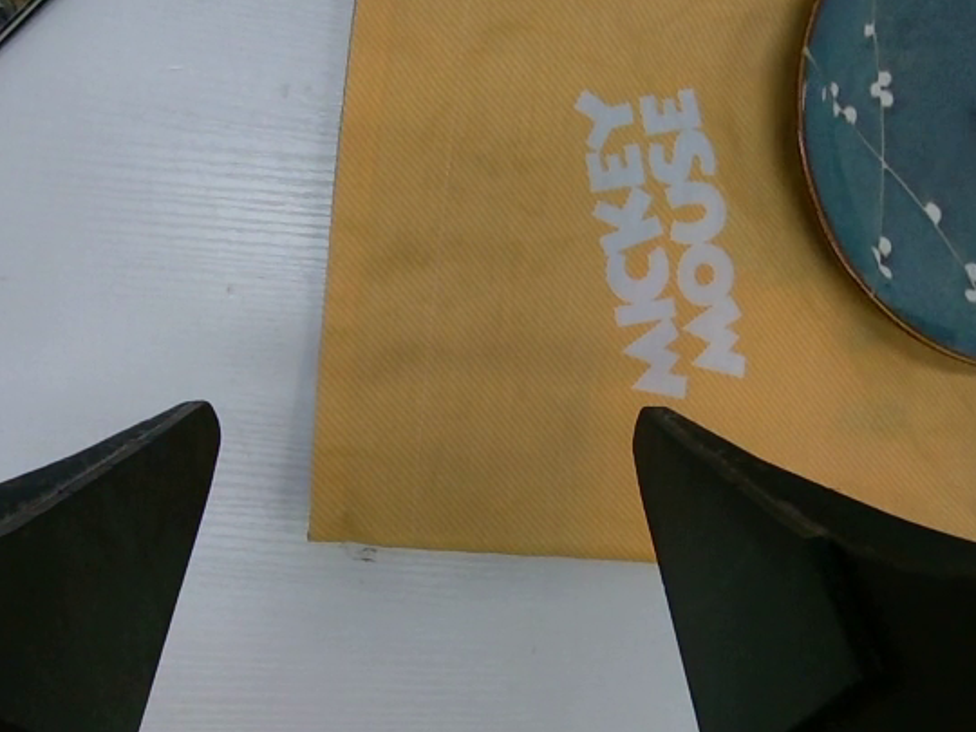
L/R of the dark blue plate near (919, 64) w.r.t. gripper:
right
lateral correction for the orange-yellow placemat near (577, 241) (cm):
right 5
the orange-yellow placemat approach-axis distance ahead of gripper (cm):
13
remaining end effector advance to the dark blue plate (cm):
19
